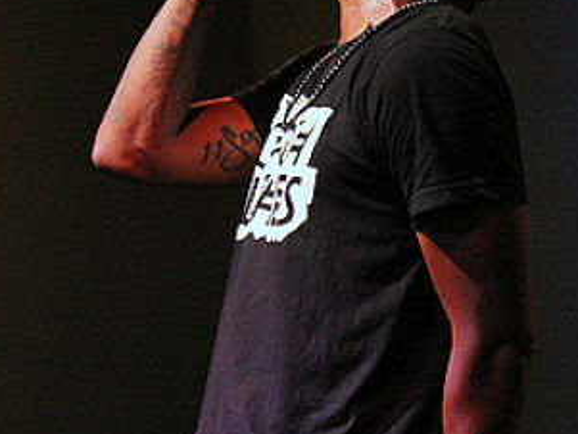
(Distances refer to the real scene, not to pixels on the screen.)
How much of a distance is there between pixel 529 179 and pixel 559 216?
0.52 ft

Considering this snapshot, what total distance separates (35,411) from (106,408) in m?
0.24

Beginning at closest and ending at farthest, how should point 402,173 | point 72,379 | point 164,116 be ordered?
point 402,173 → point 164,116 → point 72,379

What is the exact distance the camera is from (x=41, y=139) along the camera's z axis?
615 cm

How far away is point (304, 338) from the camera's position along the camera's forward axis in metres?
1.58

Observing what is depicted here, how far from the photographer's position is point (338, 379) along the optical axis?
1.57 metres

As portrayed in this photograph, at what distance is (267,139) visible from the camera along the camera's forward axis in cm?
177

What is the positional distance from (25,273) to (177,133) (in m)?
4.20

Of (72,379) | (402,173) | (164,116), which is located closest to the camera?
(402,173)

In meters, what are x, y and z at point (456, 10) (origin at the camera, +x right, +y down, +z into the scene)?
(0.16, -0.20, 1.69)

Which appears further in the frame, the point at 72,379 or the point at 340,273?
the point at 72,379

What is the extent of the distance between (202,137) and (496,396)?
23.1 inches

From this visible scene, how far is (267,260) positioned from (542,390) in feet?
9.94

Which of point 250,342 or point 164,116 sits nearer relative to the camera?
point 250,342

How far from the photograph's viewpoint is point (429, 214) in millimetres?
1495

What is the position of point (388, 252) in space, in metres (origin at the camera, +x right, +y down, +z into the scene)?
(0.09, 0.03, 1.59)

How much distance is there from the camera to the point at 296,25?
6092 millimetres

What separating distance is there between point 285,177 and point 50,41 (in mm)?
4635

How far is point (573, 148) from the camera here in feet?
14.7

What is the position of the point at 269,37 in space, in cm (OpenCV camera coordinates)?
(-7, -65, 633)

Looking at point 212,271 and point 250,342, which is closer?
point 250,342

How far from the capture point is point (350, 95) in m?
1.65

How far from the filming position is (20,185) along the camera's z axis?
20.1ft
